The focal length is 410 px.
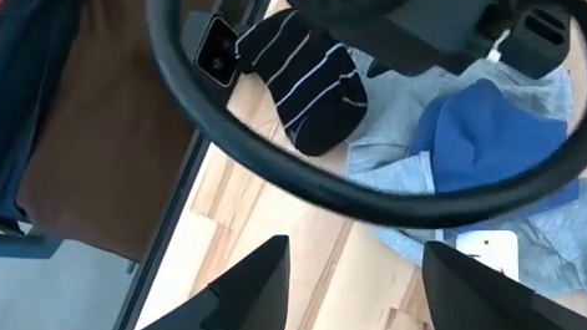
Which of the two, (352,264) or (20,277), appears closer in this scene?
(352,264)

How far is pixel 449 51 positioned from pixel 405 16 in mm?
21

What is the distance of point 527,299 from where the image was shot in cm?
6.8

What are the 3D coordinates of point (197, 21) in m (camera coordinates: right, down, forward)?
(-0.071, -0.107, 0.313)

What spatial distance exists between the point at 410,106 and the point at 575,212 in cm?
12.0

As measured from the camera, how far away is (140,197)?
55.7cm

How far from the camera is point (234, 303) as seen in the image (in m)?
0.068

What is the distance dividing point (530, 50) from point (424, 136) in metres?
0.080

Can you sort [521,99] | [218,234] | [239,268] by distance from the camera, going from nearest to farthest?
[239,268] → [521,99] → [218,234]

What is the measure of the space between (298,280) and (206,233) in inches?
3.48

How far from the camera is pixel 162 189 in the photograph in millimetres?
564

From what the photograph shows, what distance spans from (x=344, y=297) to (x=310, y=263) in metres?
0.034

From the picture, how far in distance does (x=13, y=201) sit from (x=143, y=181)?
6.68 inches

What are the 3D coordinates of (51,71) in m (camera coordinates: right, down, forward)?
(-0.299, -0.115, 0.526)

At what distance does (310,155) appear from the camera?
0.300 meters

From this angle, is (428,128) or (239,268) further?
(428,128)

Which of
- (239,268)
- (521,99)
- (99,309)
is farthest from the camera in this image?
(99,309)

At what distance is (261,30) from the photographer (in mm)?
317

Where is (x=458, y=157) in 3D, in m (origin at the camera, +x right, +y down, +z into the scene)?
(0.102, -0.005, 0.245)

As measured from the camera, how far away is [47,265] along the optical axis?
135.3 centimetres

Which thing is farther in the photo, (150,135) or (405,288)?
(150,135)

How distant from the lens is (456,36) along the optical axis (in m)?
0.143

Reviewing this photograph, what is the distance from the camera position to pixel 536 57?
192 mm
